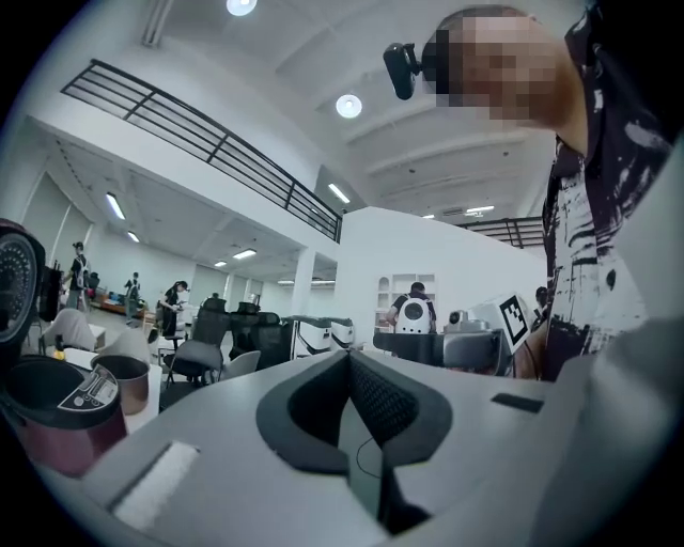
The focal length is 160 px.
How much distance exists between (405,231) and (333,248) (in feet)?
5.572

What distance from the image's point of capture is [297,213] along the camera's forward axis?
3.335 m

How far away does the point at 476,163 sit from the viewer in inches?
144.80

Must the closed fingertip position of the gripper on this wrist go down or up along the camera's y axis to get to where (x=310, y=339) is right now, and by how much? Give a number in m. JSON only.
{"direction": "down", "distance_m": 0.884}

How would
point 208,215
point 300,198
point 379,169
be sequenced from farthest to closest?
point 379,169 → point 300,198 → point 208,215

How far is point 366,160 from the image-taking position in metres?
4.782

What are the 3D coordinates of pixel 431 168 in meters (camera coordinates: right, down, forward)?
(2.899, -3.444, 4.447)

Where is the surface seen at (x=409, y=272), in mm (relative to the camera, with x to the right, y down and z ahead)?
(1164, 25, 2734)

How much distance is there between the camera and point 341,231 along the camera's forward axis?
13.442ft

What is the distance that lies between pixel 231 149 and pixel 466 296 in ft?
14.876

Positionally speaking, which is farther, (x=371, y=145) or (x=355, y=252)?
(x=371, y=145)

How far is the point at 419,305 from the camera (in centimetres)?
145.1

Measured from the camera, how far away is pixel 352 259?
3.636 metres

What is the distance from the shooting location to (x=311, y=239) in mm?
3260

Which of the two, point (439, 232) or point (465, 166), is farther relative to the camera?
point (465, 166)

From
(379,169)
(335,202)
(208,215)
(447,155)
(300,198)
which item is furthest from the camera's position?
(335,202)

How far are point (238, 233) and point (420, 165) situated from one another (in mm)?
5670

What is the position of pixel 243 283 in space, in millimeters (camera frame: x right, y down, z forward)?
(-4538, 546, 6571)

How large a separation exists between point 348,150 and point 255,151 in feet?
10.783

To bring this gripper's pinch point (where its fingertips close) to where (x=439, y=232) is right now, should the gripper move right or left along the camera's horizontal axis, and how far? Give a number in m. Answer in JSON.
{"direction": "right", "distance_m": 1.744}

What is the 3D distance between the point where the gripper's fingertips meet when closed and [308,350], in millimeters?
2279

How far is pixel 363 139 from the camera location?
13.171ft

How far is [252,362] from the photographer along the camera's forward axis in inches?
50.15

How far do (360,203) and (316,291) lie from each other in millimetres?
3708

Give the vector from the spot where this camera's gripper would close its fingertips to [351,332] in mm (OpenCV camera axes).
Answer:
(126, 1104, 2817)

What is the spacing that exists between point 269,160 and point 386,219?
2654mm

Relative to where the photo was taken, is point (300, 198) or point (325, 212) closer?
point (300, 198)
